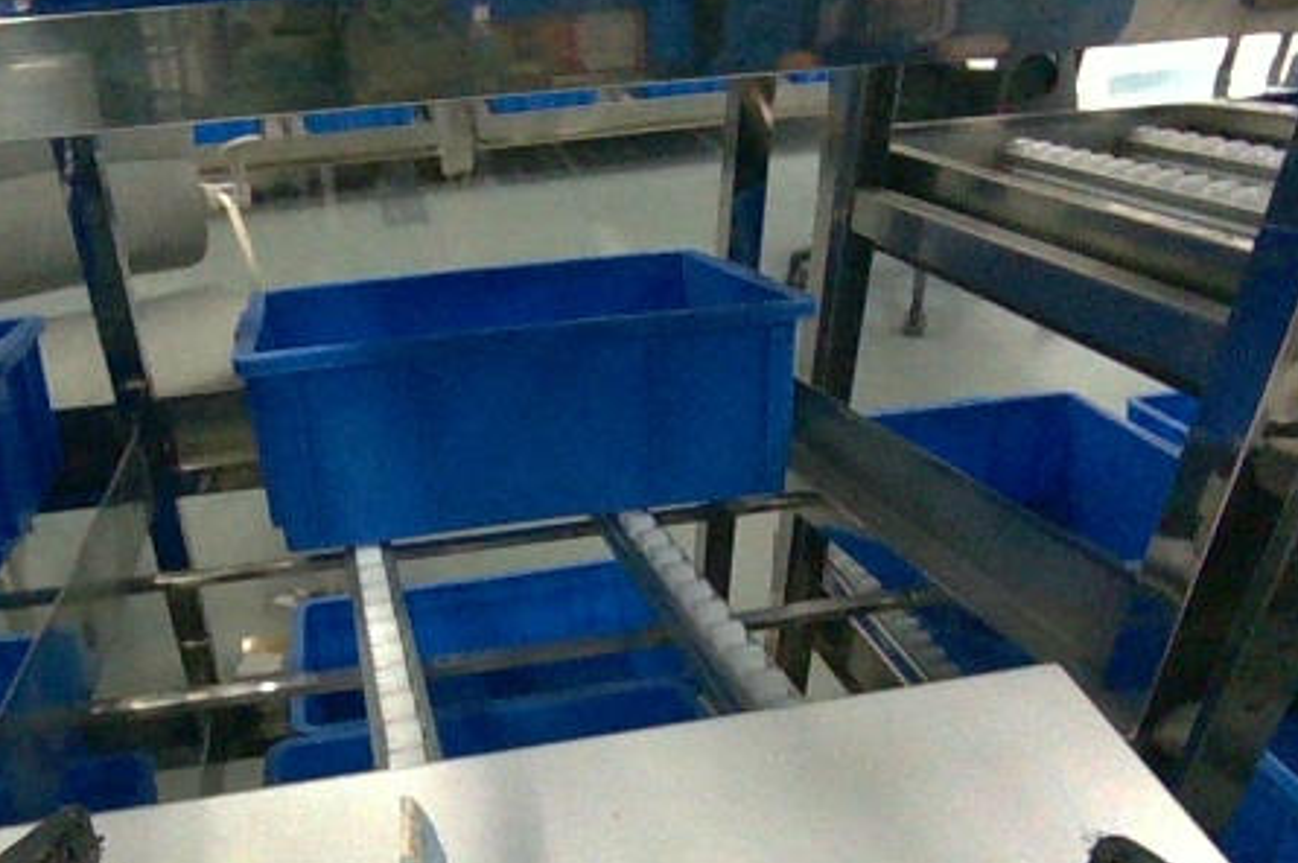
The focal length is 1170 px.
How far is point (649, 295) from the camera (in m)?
1.224
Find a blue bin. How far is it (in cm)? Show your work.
Location: (666, 392)
Edges: (256, 425), (792, 358)
Apparent span = sqrt((792 - 256)^2 + (425 - 358)^2) = 540 px
Actual span ≈ 44.3 cm
Distance from the camera = focal length * actual span / apparent span = 1170 * 44.3 / 540 = 96.0 cm
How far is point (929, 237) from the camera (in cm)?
102.5
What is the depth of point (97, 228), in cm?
106.6
